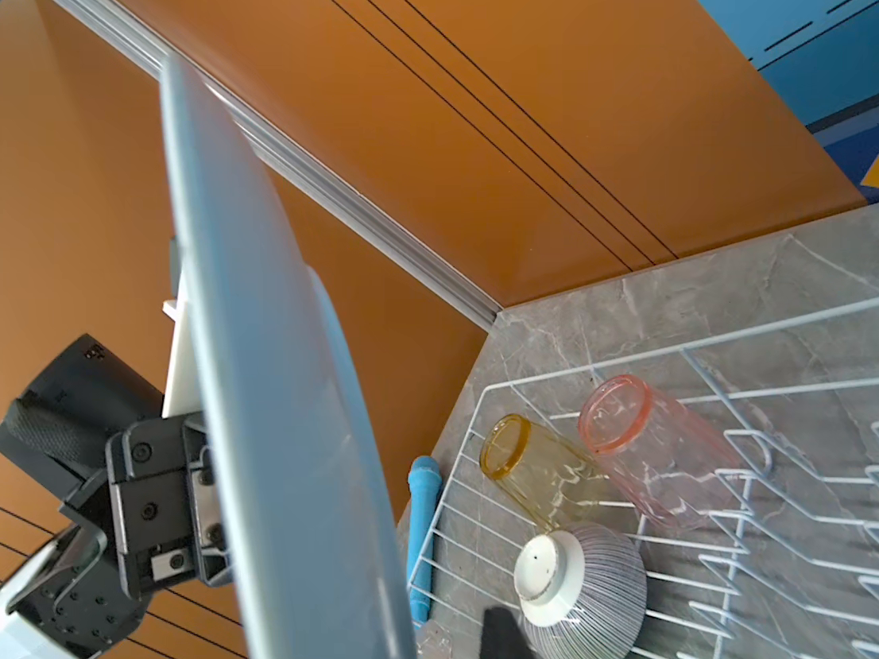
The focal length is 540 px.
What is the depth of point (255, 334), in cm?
6.8
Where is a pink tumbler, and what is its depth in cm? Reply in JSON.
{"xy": [660, 451], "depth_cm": 37.0}
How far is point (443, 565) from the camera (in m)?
0.684
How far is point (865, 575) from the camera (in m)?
0.308
